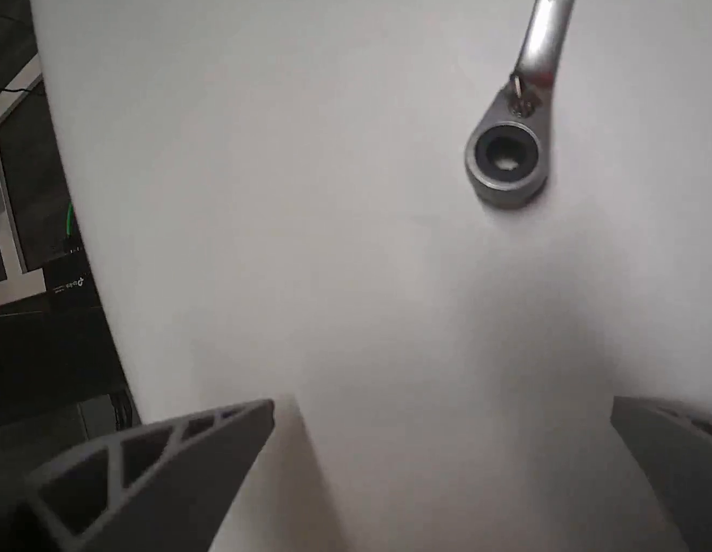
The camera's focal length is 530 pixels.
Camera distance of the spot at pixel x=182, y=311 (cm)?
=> around 14.7 cm
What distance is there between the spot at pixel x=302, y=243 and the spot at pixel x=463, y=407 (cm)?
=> around 5.6 cm
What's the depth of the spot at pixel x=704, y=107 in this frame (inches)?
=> around 4.0 in
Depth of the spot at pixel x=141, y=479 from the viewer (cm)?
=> around 7.6 cm
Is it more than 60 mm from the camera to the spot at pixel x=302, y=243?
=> yes
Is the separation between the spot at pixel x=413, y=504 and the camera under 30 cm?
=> yes
